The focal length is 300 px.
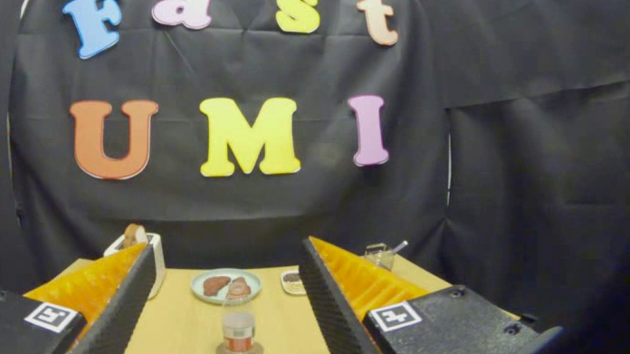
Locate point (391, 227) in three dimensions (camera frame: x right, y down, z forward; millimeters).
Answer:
(339, 254, 1245)

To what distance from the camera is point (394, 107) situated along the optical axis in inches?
47.29

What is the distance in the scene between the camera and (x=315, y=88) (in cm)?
109.5

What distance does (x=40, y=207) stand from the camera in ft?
2.329

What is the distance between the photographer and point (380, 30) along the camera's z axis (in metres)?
1.192

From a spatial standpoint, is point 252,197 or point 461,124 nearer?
point 252,197

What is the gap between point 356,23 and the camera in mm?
1153

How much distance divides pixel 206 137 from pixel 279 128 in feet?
0.850

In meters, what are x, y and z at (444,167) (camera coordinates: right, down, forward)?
(0.626, -0.028, 1.320)

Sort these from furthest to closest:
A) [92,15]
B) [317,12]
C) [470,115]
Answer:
[470,115] > [317,12] > [92,15]

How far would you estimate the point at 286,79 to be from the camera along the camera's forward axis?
1054mm

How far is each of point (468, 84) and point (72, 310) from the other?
1476 millimetres

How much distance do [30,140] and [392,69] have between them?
1.475 metres

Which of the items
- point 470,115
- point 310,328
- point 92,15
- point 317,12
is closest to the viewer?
point 310,328

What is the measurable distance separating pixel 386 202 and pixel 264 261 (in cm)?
55.6

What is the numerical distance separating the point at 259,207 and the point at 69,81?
870mm

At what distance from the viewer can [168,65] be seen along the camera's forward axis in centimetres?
87.7

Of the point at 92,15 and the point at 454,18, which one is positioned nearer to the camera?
the point at 92,15

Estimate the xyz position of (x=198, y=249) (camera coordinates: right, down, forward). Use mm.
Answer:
(-375, 295, 932)

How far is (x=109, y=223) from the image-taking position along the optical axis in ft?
2.666

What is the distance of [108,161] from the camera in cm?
80.1

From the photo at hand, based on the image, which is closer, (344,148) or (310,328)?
(310,328)

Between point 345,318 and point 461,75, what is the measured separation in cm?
143.6
